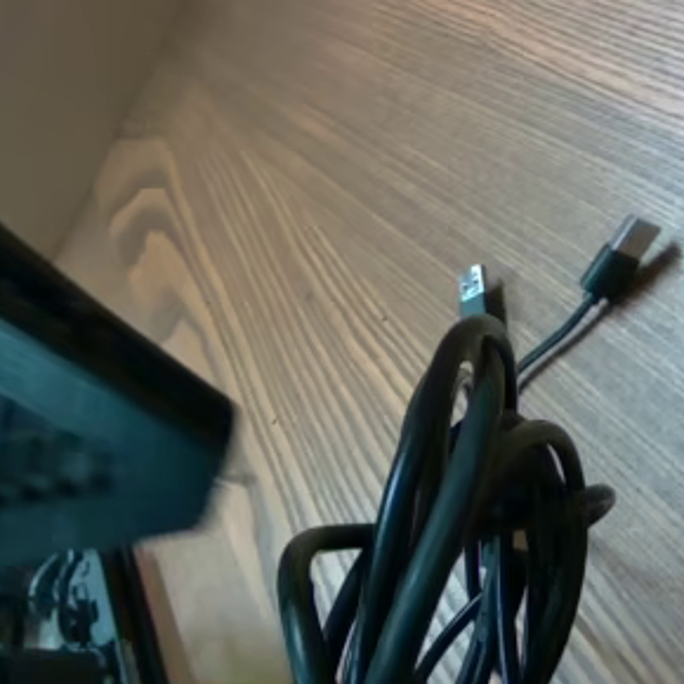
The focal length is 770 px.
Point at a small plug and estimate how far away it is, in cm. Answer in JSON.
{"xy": [621, 255], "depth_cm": 25.5}
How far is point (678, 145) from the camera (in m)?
0.26
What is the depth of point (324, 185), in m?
0.42
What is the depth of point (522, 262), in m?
0.30
